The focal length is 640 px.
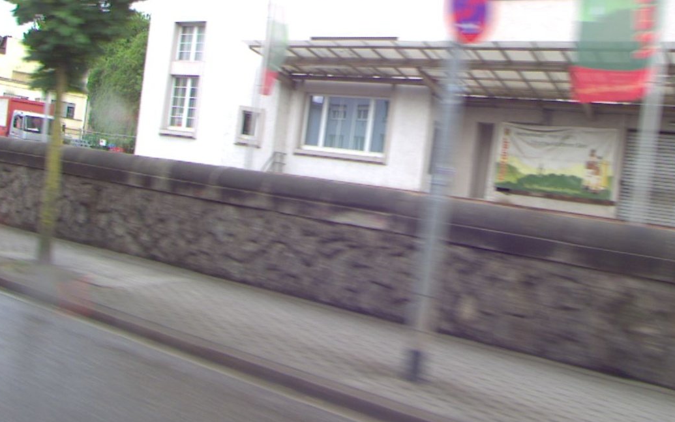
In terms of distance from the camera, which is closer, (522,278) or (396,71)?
(522,278)

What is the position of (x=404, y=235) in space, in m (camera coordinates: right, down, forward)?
(0.78, 0.27, 7.36)

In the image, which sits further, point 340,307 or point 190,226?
point 190,226

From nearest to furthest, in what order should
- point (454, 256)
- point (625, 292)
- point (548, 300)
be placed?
point (625, 292) → point (548, 300) → point (454, 256)

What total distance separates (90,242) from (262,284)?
3733 millimetres

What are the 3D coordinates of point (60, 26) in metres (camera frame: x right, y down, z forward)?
(-3.16, -2.03, 7.51)

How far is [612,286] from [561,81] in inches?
486

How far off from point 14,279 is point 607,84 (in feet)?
23.6

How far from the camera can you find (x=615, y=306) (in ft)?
19.6

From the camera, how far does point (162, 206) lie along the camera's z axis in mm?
9735

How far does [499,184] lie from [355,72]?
5635mm

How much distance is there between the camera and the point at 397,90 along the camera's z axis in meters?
20.4

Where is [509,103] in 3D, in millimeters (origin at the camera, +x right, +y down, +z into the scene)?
(5264, -3170, 19439)

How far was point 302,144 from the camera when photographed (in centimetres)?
2264

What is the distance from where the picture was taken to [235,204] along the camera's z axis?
29.1 ft

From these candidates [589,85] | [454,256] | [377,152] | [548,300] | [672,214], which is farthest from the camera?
[377,152]

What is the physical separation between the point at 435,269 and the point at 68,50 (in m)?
5.49

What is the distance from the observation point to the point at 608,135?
59.5 ft

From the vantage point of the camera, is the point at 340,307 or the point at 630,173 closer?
the point at 340,307

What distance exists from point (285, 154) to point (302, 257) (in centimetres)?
1483

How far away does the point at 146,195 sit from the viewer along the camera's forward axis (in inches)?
393

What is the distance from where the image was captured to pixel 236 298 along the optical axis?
25.9 ft

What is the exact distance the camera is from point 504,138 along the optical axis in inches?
782
